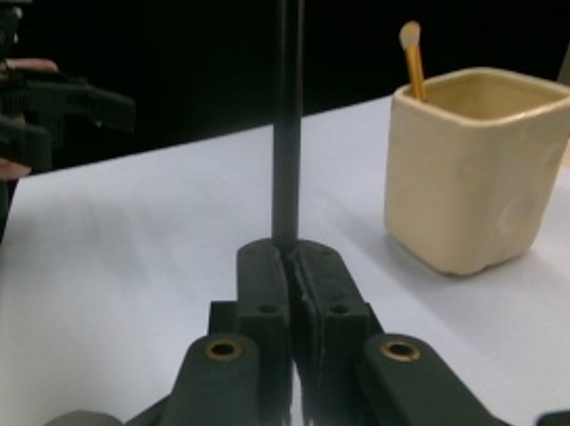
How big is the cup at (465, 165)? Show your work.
Real size ≈ 13.6 cm
Endpoints: (433, 267), (496, 70)
Apparent size = sqrt((496 - 433)^2 + (267 - 70)^2) = 207 px
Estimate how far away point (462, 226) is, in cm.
27.3
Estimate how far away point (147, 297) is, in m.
0.32
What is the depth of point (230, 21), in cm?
78.2
